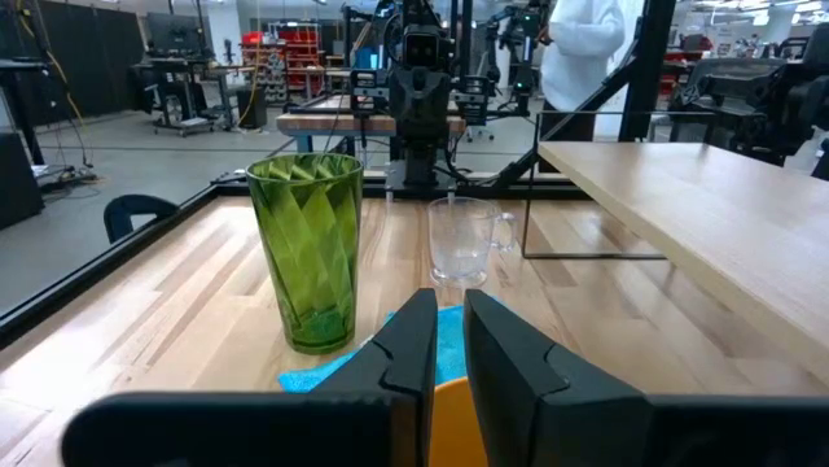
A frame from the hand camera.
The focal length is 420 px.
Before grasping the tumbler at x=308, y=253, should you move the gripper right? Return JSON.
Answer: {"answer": false}
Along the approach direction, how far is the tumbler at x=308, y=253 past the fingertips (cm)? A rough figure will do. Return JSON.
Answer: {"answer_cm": 21}
